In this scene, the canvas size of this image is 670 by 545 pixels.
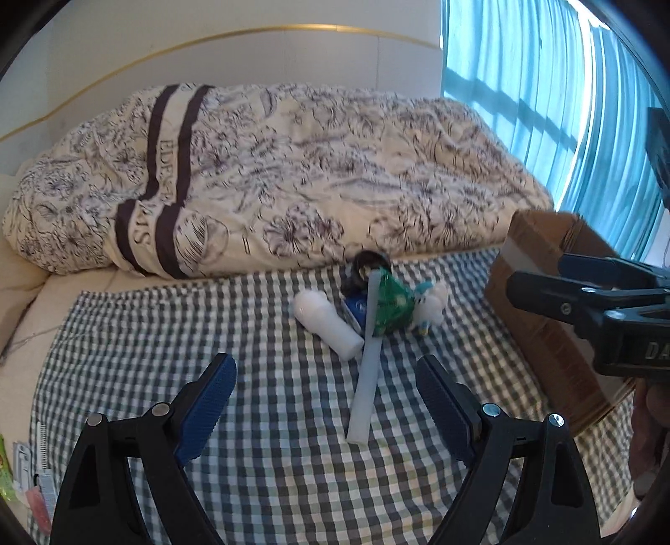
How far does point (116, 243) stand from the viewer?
327 mm

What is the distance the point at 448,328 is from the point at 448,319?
0.017 m

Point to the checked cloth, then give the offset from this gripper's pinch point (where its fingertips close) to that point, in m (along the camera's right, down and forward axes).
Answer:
[268,461], offset (-0.053, 0.129, 0.070)

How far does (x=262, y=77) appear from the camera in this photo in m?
0.775

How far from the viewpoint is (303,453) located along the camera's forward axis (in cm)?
20.7

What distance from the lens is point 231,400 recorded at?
0.250m

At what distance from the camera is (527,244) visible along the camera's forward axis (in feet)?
0.791

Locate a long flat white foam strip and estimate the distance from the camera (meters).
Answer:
(366, 385), 0.261 meters

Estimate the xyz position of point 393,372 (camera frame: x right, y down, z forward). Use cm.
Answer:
(7.8, 9.7, 27.6)

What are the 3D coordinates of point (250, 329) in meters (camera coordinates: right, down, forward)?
(-0.097, 0.054, 0.323)

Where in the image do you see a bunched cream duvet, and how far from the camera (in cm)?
[292, 167], 49.3 cm

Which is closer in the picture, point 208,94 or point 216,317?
point 216,317

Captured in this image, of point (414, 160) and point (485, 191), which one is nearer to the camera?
point (485, 191)

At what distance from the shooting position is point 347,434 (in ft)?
0.729

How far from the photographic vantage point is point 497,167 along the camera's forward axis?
1.483 ft

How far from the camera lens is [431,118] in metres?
0.530

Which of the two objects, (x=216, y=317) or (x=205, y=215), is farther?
(x=205, y=215)

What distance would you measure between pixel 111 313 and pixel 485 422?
1.570 feet

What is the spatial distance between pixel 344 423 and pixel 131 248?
1.337 feet

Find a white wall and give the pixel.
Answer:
(209, 45)

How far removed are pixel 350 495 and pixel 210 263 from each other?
0.348m
